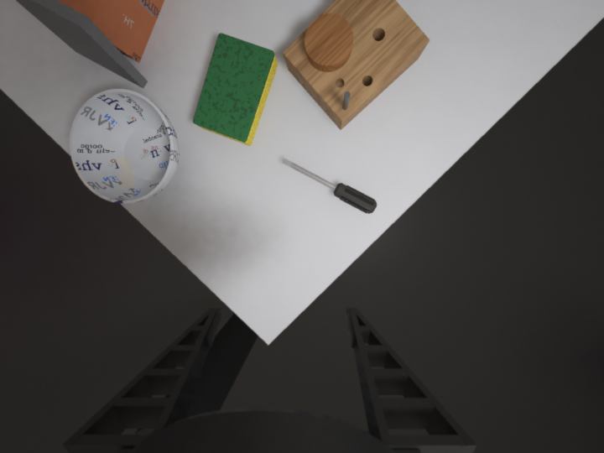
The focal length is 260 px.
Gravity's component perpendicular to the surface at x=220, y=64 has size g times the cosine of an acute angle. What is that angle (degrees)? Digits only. 0
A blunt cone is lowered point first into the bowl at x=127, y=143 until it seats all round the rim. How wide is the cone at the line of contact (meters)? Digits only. 0.113
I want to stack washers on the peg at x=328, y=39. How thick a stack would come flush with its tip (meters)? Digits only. 0.013
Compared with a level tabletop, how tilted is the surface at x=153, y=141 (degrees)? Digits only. 0
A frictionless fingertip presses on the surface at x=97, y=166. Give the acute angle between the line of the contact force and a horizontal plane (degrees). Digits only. 29
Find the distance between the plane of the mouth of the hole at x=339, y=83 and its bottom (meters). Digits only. 0.009
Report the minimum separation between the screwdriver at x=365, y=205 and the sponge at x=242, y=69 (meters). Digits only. 0.044
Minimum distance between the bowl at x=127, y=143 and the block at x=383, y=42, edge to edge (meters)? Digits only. 0.137
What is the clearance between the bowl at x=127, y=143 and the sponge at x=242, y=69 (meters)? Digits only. 0.021
